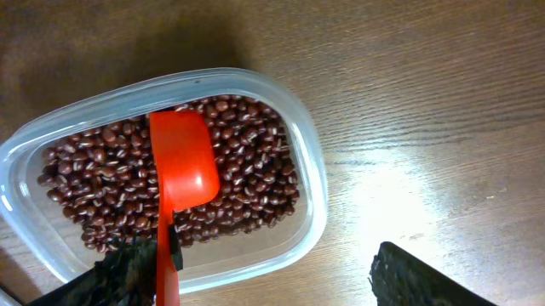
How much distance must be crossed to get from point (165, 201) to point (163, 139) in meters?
0.032

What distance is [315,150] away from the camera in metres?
0.130

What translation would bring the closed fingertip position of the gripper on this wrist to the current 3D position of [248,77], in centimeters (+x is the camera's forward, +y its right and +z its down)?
(2.2, -0.9, -6.7)

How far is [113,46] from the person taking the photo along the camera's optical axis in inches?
6.88

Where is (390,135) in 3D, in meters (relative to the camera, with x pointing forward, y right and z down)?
(0.210, 0.092, -0.013)

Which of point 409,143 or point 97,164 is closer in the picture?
point 97,164

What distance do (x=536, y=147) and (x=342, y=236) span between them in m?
0.173

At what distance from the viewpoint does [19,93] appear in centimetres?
18.4

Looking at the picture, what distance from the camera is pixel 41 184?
0.479ft

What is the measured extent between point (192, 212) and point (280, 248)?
2.32 inches

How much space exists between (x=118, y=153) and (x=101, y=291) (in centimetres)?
10.7

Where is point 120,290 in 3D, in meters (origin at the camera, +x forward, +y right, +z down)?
(0.072, -0.039, 0.036)

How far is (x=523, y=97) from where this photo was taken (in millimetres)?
203

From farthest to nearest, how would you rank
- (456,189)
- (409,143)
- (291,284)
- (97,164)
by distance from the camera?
1. (291,284)
2. (456,189)
3. (409,143)
4. (97,164)

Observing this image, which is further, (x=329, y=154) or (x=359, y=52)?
(x=329, y=154)

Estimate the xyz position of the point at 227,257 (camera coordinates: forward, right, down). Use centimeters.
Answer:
(17.2, -2.6, 6.6)

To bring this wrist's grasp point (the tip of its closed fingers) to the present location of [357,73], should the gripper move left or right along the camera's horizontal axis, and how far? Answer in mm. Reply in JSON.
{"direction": "right", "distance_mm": 60}

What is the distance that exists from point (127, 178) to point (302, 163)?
4.02 inches

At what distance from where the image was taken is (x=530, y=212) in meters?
0.252

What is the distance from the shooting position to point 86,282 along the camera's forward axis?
6.2 cm

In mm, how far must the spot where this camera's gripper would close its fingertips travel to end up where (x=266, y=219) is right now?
82

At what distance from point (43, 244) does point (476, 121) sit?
29.5 cm

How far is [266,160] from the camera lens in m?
0.163

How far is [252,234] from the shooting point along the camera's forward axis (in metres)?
0.182

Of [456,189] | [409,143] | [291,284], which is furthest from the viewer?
[291,284]

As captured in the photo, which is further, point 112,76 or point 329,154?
point 329,154

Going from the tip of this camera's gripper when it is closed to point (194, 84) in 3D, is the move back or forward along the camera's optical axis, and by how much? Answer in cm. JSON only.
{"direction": "forward", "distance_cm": 2.0}
